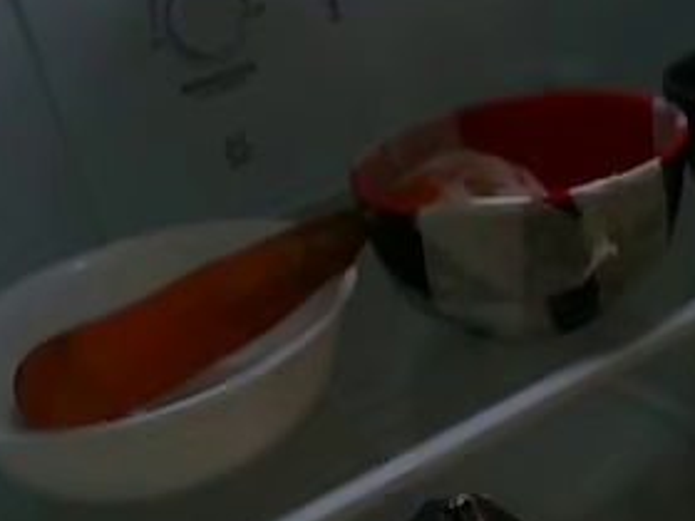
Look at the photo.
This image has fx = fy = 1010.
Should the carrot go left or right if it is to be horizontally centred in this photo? right
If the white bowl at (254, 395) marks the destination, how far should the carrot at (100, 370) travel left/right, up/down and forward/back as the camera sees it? right: 61 mm / down: 9 mm / back: 46 mm
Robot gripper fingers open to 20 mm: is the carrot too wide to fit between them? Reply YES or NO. YES
